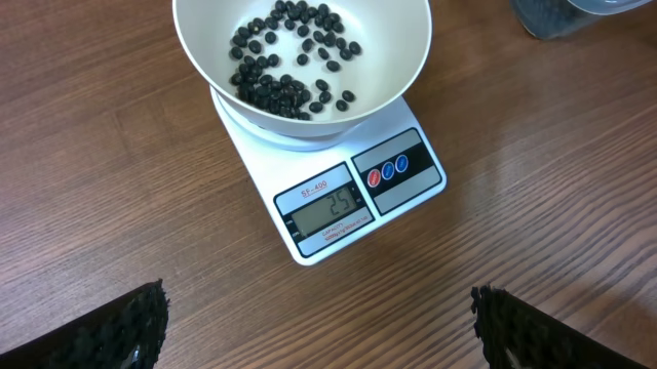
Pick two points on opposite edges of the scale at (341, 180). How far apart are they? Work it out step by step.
Real span ≈ 14.9 cm
Edge pixels: (253, 180), (403, 101)
Apparent span = sqrt((403 - 253)^2 + (180 - 101)^2) = 170 px
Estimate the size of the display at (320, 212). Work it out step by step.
Real span ≈ 5.1 cm
Edge pixels: (296, 226), (351, 196)
Apparent span = sqrt((351 - 296)^2 + (226 - 196)^2) = 63 px
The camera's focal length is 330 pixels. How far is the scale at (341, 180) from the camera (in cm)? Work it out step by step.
Depth = focal length * real span / apparent span = 330 * 14.9 / 170 = 28.9 cm
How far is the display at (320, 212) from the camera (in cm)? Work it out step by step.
Depth = focal length * real span / apparent span = 330 * 5.1 / 63 = 26.7 cm
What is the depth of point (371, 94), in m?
0.267
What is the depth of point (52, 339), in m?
0.061
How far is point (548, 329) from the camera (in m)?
0.070
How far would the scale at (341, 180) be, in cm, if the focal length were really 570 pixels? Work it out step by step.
Depth = focal length * real span / apparent span = 570 * 14.9 / 170 = 50.0 cm
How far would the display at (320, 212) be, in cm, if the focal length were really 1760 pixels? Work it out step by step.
Depth = focal length * real span / apparent span = 1760 * 5.1 / 63 = 142.5 cm
